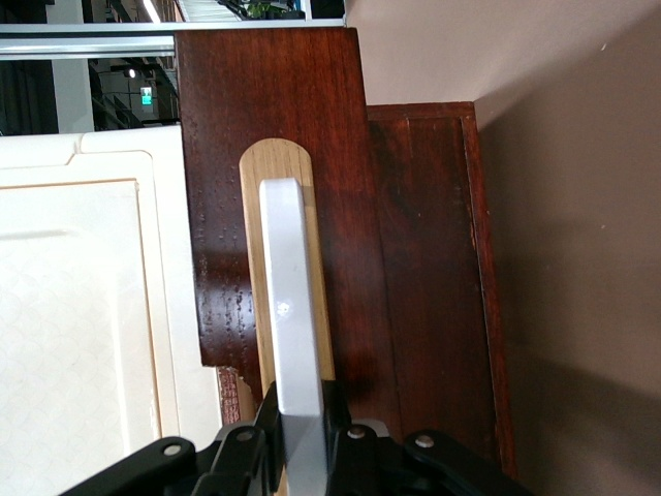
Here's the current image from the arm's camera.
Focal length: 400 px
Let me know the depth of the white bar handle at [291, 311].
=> 133 millimeters
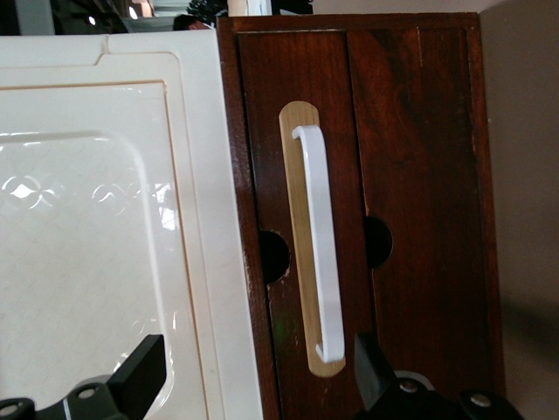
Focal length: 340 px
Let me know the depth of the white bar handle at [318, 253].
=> 214 millimeters
